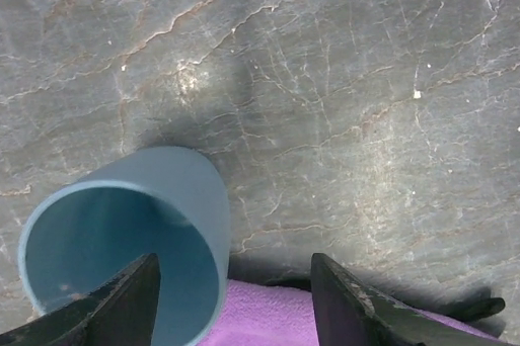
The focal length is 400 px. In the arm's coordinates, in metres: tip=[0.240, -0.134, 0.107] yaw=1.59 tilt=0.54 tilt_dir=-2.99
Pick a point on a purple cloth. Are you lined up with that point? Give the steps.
Purple cloth: pixel (274, 335)
Going straight down, the gripper lands at: (233, 262)
Offset right in the picture: about 0.019 m
Offset up in the picture: about -0.077 m
Picture right, in the arm's axes = (cos(yaw), sin(yaw)) = (cos(1.59), sin(1.59)) = (-0.019, 1.000)
Picture up, in the arm's axes = (-sin(yaw), cos(yaw)) = (-1.000, -0.019)
Move = offset right * picture right + offset up * picture up = 0.019 * (-0.019, 1.000) + (-0.077) * (-1.000, -0.019) = (0.077, 0.020) m
New position = tip + move = (0.240, -0.134) + (0.077, 0.020) = (0.317, -0.114) m
Length of the move = sqrt(0.077^2 + 0.020^2) = 0.080 m
Lined up (within 0.02 m)? 0.080 >= 0.02, so no
